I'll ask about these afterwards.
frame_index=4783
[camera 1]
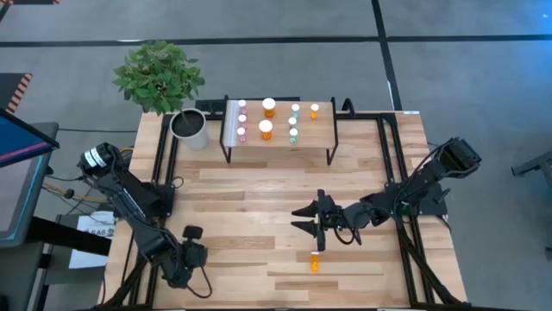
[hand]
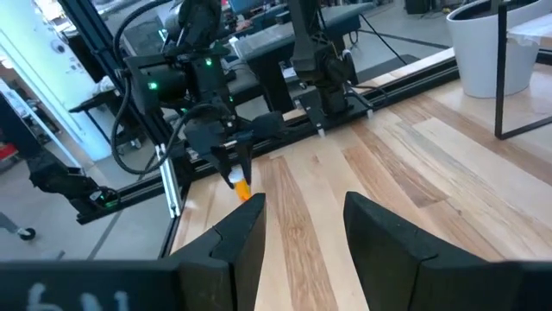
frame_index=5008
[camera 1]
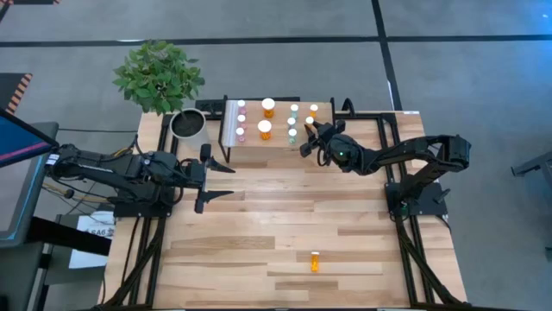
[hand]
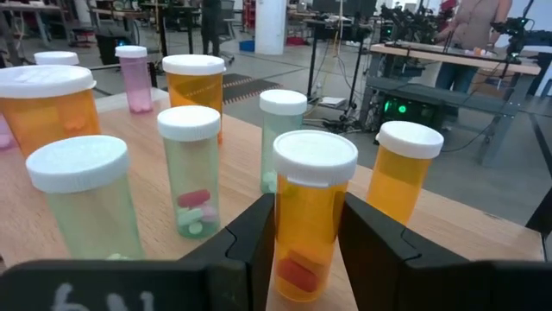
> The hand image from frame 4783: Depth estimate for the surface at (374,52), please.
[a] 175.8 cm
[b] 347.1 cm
b
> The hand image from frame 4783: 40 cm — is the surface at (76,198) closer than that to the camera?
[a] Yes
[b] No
b
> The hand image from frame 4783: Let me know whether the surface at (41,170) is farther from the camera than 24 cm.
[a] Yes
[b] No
a
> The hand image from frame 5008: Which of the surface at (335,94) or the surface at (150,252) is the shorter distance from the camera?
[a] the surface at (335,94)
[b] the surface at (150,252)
b
